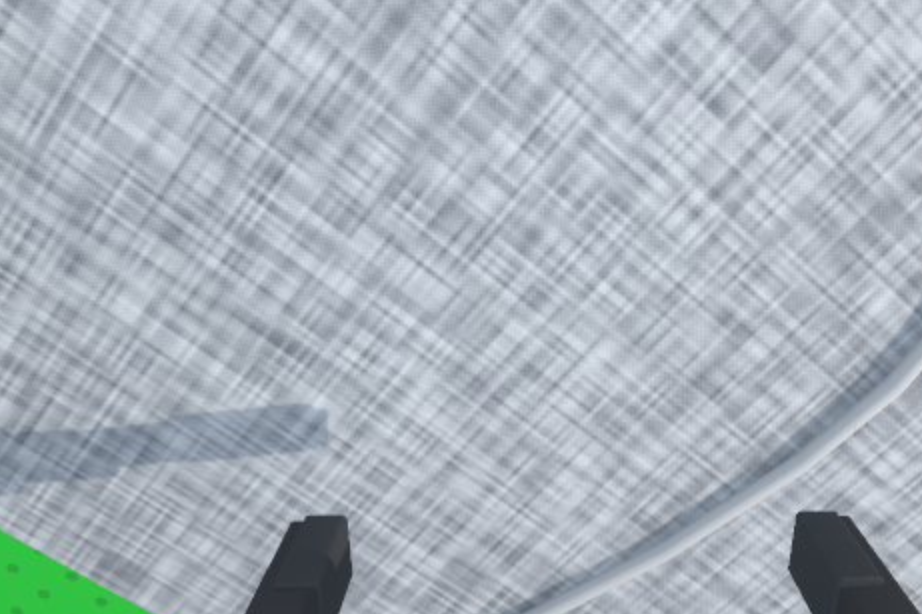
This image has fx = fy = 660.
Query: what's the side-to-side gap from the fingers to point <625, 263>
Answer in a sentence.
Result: With respect to the gripper tips, the lateral displacement of point <625, 263> is 0.8 inches to the right.
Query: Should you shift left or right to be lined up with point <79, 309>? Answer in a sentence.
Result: Aligning the TCP with point <79, 309> requires a shift to the left.
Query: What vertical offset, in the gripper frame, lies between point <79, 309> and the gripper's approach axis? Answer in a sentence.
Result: Measured in the wrist cam image, point <79, 309>'s vertical distance from the end effector's aim line is 1.0 inches up.
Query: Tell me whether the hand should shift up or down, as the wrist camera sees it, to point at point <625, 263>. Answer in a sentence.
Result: In the wrist camera image, pointing straight at point <625, 263> requires the gripper to move up.
